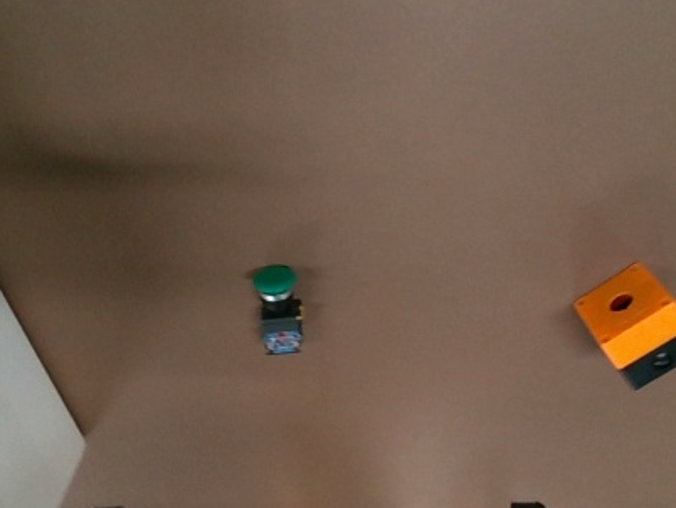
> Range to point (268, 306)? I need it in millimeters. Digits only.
593
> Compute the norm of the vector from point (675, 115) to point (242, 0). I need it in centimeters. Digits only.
36.6
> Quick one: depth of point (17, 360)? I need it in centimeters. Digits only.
59.3
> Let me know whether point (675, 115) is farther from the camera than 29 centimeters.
yes
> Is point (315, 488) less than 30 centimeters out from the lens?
no
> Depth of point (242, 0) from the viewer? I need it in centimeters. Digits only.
50.2
